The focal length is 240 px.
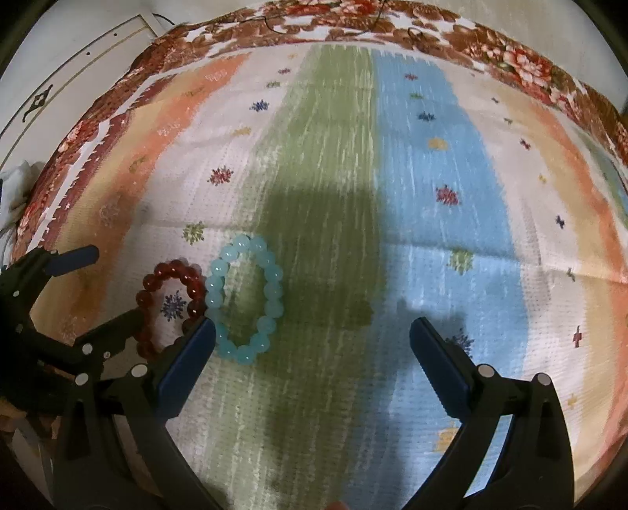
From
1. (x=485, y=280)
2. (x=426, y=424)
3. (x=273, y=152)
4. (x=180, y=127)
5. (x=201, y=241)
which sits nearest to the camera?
(x=426, y=424)

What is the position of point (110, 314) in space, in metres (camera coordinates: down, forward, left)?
(0.051, 0.143, 0.169)

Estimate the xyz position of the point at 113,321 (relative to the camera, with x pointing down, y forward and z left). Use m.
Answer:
(0.040, 0.100, 0.117)

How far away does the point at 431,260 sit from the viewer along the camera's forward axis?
14.5 cm

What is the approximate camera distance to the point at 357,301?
13.8cm

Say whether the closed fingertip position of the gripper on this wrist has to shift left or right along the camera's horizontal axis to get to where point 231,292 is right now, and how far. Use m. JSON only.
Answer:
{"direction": "left", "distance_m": 0.053}

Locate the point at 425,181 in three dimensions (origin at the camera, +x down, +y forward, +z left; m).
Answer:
(-0.059, 0.174, -0.090)

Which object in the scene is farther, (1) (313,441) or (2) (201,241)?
(2) (201,241)

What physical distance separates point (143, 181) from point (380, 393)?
11.02 inches

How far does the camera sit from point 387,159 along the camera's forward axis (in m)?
0.186

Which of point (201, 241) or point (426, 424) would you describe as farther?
point (201, 241)

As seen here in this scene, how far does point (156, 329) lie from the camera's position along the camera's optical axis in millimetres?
137

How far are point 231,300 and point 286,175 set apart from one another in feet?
0.344

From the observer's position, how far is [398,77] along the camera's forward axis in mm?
258

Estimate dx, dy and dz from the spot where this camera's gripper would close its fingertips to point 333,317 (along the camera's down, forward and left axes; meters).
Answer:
(0.000, 0.006, -0.010)

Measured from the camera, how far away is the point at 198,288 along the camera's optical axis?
0.473 ft

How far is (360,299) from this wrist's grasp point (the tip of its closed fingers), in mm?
29

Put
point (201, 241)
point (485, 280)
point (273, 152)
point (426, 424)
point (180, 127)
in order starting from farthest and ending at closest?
point (180, 127) → point (273, 152) → point (201, 241) → point (485, 280) → point (426, 424)

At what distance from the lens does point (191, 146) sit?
8.47 inches

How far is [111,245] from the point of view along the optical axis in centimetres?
17.1

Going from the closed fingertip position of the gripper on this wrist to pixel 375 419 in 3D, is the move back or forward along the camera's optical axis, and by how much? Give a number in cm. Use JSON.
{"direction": "back", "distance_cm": 2.2}

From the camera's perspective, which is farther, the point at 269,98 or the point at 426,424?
the point at 269,98

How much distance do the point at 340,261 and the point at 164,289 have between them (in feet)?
0.415

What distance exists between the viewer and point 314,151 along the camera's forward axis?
0.195 m

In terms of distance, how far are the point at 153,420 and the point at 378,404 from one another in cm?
11.2

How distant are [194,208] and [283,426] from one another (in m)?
0.171

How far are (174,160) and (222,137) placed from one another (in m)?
0.056
